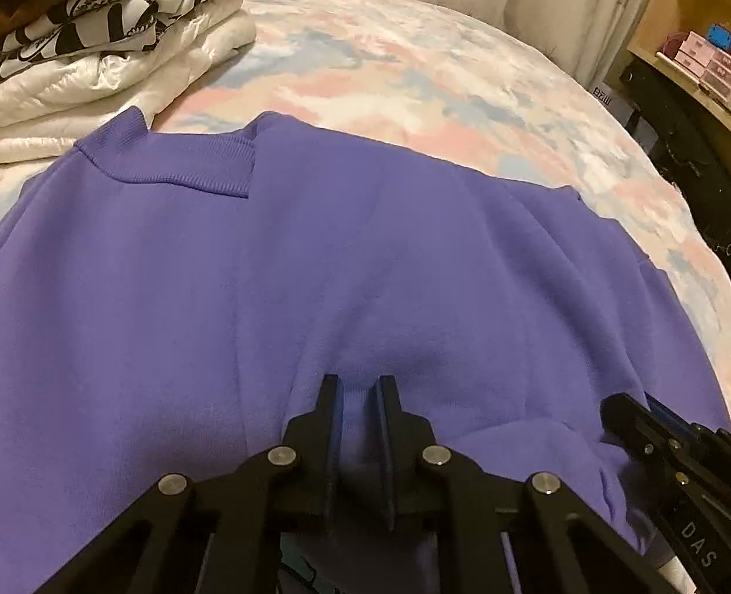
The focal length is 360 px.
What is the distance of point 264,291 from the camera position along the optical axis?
0.14 meters

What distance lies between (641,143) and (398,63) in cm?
100.9

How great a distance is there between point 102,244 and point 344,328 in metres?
0.12

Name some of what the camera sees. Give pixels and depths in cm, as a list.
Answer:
- bed (424, 68): 44.8 cm
- purple sweatshirt (191, 301): 13.1 cm

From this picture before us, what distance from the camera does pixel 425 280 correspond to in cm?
14.4

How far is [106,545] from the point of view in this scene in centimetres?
4.2

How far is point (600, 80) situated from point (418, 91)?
46.00 inches

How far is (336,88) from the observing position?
0.34 meters

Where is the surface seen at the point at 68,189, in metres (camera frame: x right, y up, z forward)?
(-0.159, 0.056, 0.138)

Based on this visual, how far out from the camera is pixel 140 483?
3.54 inches

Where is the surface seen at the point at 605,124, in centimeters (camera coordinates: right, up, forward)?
(54.2, 38.1, 60.7)

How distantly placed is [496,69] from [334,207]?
634mm

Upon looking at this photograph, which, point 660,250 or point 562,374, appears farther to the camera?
point 660,250

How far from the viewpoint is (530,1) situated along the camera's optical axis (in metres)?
0.86

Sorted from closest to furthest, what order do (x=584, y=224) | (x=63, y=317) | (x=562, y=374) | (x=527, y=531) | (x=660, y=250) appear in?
(x=527, y=531) < (x=63, y=317) < (x=562, y=374) < (x=584, y=224) < (x=660, y=250)

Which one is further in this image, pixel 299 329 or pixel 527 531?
pixel 299 329

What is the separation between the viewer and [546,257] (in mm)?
168

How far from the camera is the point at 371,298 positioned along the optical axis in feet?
0.45
